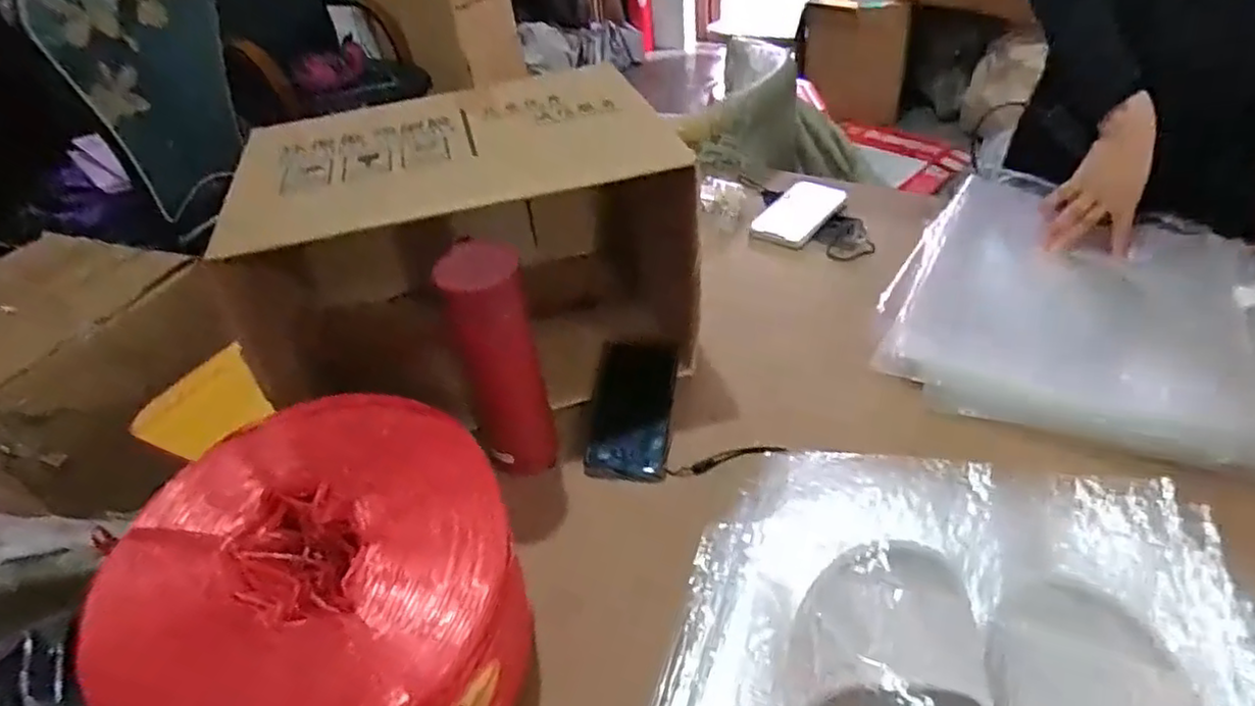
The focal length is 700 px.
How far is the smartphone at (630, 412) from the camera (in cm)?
69.1
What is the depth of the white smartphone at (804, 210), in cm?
98.3
